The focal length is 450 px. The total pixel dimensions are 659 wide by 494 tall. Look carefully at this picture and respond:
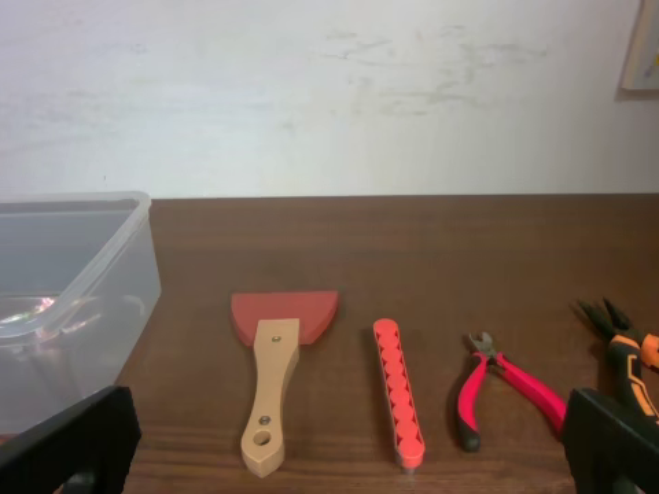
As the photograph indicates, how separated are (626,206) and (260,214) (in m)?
0.485

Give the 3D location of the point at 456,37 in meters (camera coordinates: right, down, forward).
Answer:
(0.153, -0.252, 0.528)

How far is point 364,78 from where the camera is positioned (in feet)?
1.832

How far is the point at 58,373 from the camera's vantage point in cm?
26.5

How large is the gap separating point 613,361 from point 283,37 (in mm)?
484

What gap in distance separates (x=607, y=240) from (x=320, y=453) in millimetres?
412

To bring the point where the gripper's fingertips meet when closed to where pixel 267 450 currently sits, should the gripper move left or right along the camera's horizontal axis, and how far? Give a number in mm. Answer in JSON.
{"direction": "left", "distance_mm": 40}

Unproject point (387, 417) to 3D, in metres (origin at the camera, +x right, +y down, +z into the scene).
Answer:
(0.039, 0.115, 0.297)

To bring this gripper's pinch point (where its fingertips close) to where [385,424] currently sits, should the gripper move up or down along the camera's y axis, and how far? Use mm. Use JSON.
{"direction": "down", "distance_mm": 83}

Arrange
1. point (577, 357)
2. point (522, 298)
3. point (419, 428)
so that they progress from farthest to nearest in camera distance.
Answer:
point (522, 298) > point (577, 357) > point (419, 428)

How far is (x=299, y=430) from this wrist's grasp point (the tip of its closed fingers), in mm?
216

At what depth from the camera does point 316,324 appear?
0.375m

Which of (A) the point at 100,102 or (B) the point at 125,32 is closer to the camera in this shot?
(B) the point at 125,32

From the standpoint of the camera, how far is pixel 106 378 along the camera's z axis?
12.70 inches

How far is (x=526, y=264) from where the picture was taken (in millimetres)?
459

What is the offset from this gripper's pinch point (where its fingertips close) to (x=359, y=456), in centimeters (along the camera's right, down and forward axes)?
(1.5, 9.5, 17.9)

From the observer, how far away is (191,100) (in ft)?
1.925

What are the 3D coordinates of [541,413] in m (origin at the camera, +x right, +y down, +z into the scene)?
(0.143, 0.112, 0.293)

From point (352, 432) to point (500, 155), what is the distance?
1.476 ft

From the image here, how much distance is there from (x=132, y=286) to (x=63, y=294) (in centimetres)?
8.8

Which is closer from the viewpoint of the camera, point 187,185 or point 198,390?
point 198,390

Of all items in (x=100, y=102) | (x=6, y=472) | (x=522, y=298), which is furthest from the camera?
(x=100, y=102)

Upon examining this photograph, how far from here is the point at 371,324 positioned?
383mm

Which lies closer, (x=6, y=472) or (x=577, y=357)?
(x=6, y=472)

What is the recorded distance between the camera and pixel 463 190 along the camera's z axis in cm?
62.4

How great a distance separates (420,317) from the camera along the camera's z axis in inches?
15.28

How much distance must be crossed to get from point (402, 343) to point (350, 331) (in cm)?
4.5
